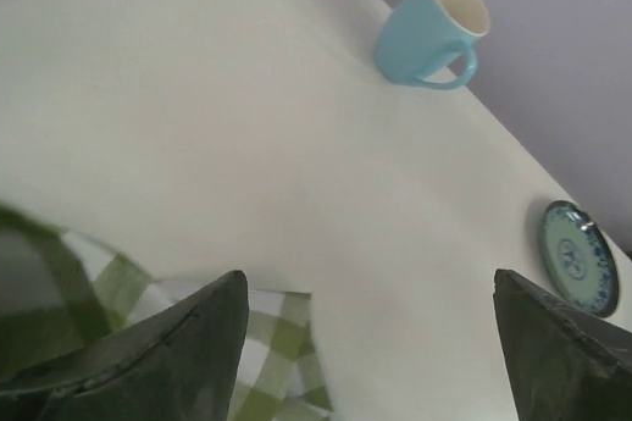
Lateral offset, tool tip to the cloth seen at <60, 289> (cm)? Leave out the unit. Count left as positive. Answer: +15.9
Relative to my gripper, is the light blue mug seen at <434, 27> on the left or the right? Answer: right
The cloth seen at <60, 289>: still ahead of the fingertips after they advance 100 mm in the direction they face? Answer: nope
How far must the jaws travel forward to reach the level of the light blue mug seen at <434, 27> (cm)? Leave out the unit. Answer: 33.9
